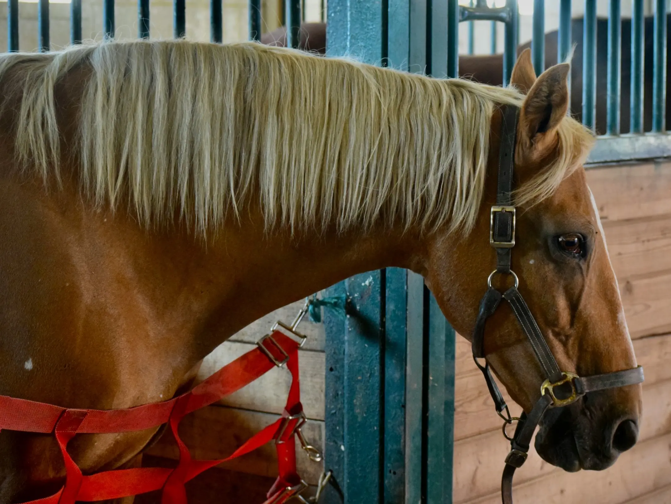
Which sits further from the lens, the point at (221, 285) or the point at (431, 324)? Answer in a sentence.
Answer:
Measured from the camera, the farther of the point at (431, 324) and the point at (221, 285) is the point at (431, 324).
Depth of the point at (32, 326) from the viewer? (Unit: m) Answer in a sentence.
Answer:
Relative to the camera, the point at (32, 326) sits at a depth of 1.24 meters.
How far does the halter buckle at (492, 226) lie from the point of view of this shot? (Unit: m) Answer in a sentence.
Answer:
The camera's distance to the halter buckle at (492, 226) comes out to 1.34 meters.
Is it more than 2 meters from the camera to the point at (167, 352)? Answer yes or no.
Answer:
no
Tell me how far it is between the halter buckle at (492, 226) and the point at (431, 324). (Unit: m) Answer in a sentence.
Answer:
The 3D distance between the halter buckle at (492, 226) and the point at (431, 324) comes to 0.46 meters.
